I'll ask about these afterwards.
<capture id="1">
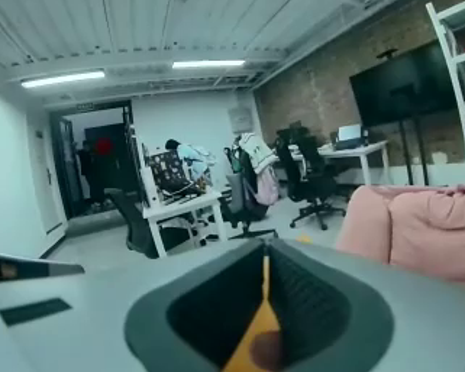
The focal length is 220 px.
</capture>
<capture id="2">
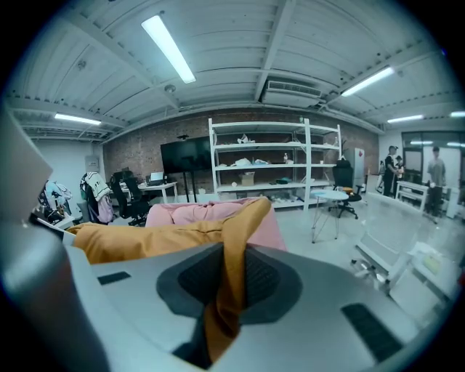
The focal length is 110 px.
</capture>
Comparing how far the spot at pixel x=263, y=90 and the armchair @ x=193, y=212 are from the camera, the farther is the spot at pixel x=263, y=90.
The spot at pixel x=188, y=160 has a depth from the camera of 2.28 m.
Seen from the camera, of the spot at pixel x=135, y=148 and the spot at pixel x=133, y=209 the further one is the spot at pixel x=135, y=148.
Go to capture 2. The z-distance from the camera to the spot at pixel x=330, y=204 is 2.23 m.
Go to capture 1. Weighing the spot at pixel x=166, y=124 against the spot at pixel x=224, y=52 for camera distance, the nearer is the spot at pixel x=224, y=52.
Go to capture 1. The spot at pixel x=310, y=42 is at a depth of 3.09 m.
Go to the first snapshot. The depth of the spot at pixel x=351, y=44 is 2.45 m.
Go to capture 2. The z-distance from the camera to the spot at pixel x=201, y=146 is 2.21 m.
